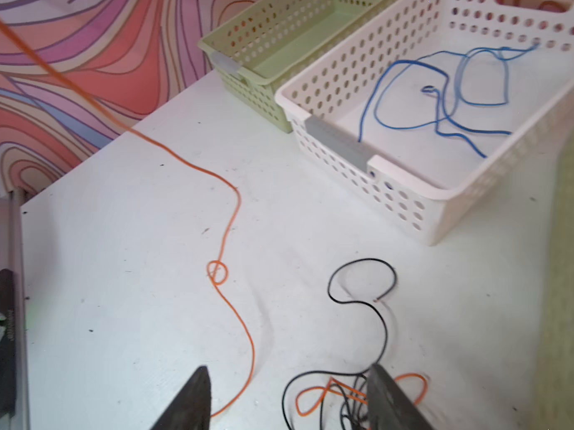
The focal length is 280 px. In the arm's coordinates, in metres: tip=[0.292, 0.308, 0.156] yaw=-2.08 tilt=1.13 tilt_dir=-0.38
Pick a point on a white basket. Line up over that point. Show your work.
White basket: pixel (397, 183)
Where the gripper would land: (331, 414)
Gap right in the picture ≈ 0.072 m
Gap up in the picture ≈ 0.124 m
Picture right, in the arm's axes = (cos(yaw), sin(yaw)) = (cos(-2.08), sin(-2.08)) = (-0.487, -0.873)
Picture up, in the arm's axes = (-sin(yaw), cos(yaw)) = (0.873, -0.487)
Move = gap right × picture right + gap up × picture up = 0.072 × (-0.487, -0.873) + 0.124 × (0.873, -0.487) = (0.073, -0.123) m
New position = tip + move = (0.292, 0.308) + (0.073, -0.123) = (0.365, 0.185) m
Length of the move = √(0.073² + (-0.123)²) = 0.143 m
Lined up before moving (within 0.02 m)? 0.143 ≥ 0.02, so no
